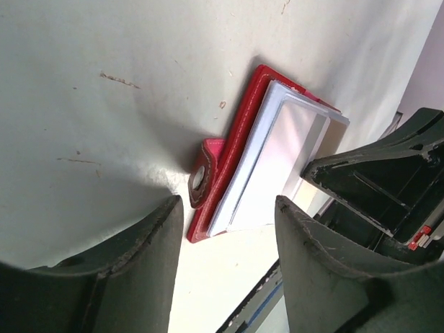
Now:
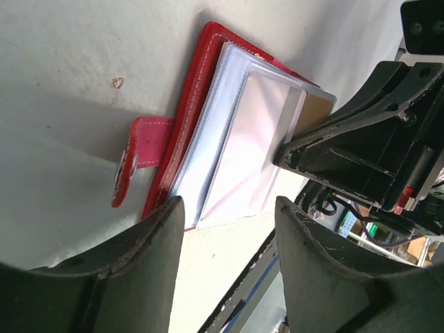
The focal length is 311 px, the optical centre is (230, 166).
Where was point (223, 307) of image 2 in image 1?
[230, 323]
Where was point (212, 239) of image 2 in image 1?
[240, 248]
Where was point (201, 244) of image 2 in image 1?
[229, 248]
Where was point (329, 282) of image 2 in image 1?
on the gripper
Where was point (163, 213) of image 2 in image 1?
on the gripper
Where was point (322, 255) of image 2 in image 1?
on the gripper
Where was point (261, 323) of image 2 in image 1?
out of view
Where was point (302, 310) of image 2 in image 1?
on the gripper
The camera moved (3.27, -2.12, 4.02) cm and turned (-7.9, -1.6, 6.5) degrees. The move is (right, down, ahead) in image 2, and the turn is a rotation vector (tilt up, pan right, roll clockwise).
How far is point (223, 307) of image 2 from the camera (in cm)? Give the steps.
Match in image 1: (230, 323)
Lens distortion: small
Corrected for the turn = (230, 323) rotated by (7.9, 1.6, -6.5) degrees = (253, 271)
Shift in y = 271 - 307 = -36 px
Pixels from centre = 271 - 166 = 105 px
Depth = (focal length * move down - pixels from centre * move ahead) / shift = (311 * (-2.12) - 105 * 4.02) / (-36) = (-659.32 - 422.1) / (-36) = -1081.42 / (-36) = 30.0 cm
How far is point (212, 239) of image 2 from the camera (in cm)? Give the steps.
Match in image 1: (240, 248)
Lens distortion: small
Corrected for the turn = (240, 248) rotated by (7.9, 1.6, -6.5) degrees = (255, 202)
Shift in x = 255 - 212 = 43 px
Pixels from centre = 255 - 230 = 25 px
Depth = (focal length * move right - pixels from centre * move ahead) / shift = (311 * 3.27 - 25 * 4.02) / 43 = (1016.97 - 100.5) / 43 = 916.47 / 43 = 21.3 cm
